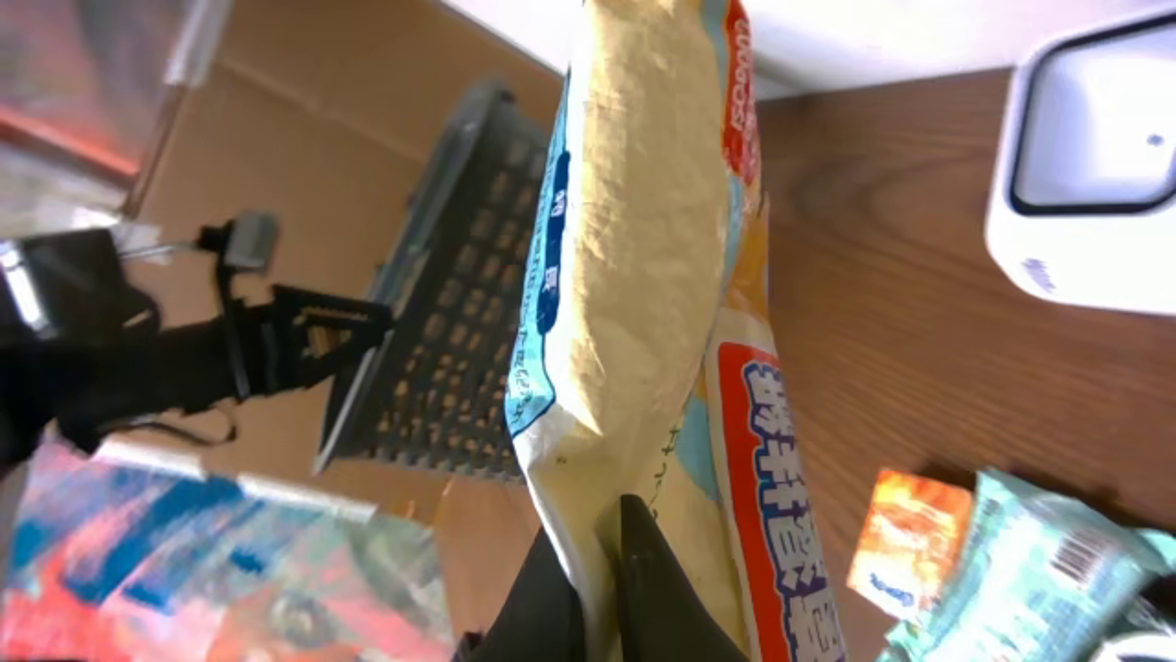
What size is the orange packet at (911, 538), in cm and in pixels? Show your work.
Actual span ≈ 7.4 cm
Endpoints: (889, 613), (929, 481)
Span in the image = √((929 − 889)² + (613 − 481)²) = 138 px
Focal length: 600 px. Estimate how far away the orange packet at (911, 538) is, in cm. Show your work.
Distance = focal length × actual span ÷ span in the image = 600 × 7.4 ÷ 138 = 32.2 cm
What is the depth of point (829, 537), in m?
0.394
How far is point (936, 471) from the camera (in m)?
0.351
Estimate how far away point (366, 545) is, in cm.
108.8
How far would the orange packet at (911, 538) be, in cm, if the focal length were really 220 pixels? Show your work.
Distance = focal length × actual span ÷ span in the image = 220 × 7.4 ÷ 138 = 11.8 cm
